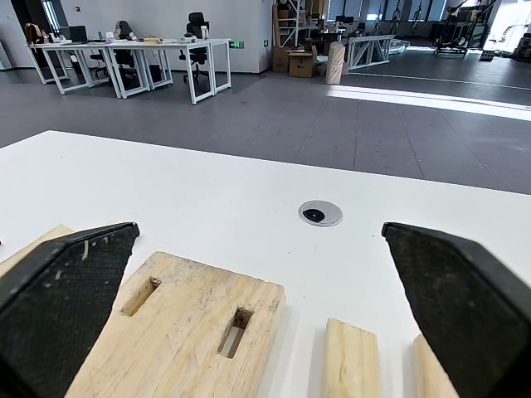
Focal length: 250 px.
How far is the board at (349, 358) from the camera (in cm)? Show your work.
Physical size ≈ 3.6 cm
Endpoints: (324, 358), (377, 358)
Size in pixels = 377 − 324 = 53 px
Depth = focal length × physical size ÷ size in pixels = 250 × 3.6 ÷ 53 = 17.0 cm
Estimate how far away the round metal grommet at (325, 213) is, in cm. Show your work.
Physical size ≈ 5.7 cm
Endpoints: (299, 213), (342, 213)
Size in pixels = 342 − 299 = 43 px
Depth = focal length × physical size ÷ size in pixels = 250 × 5.7 ÷ 43 = 33.1 cm
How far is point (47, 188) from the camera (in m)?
0.398
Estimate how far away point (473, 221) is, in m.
0.316
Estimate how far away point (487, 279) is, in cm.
5.2
